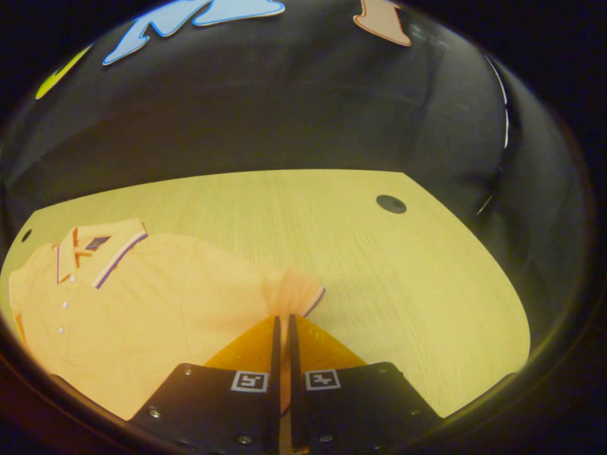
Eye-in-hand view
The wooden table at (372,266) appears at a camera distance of 20.1 cm.
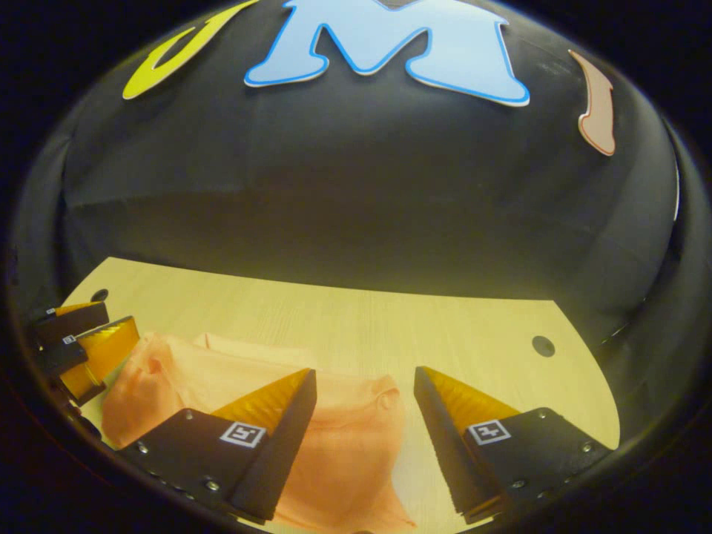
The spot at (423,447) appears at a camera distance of 17.1 cm.
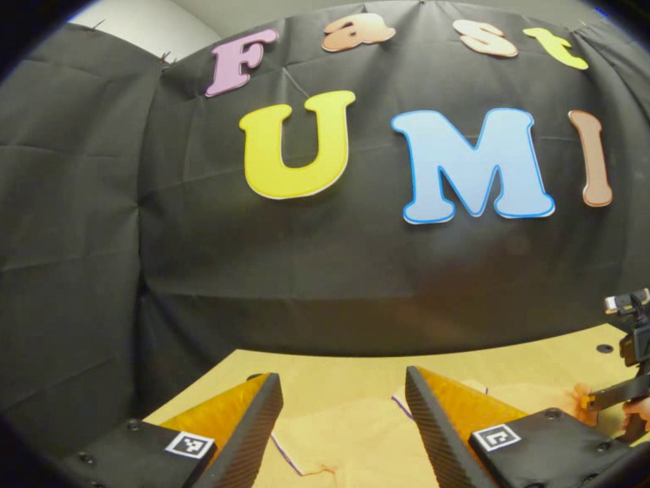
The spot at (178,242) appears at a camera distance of 80.5 cm.
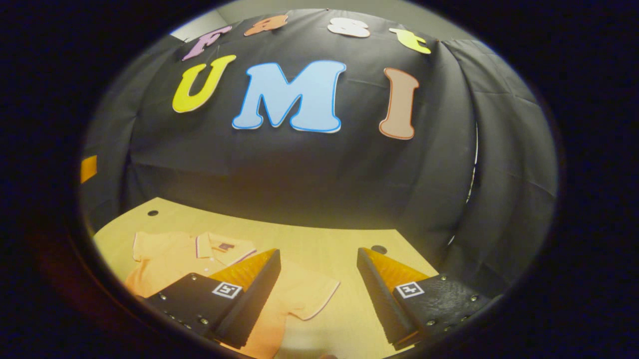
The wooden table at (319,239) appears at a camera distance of 47.6 cm.
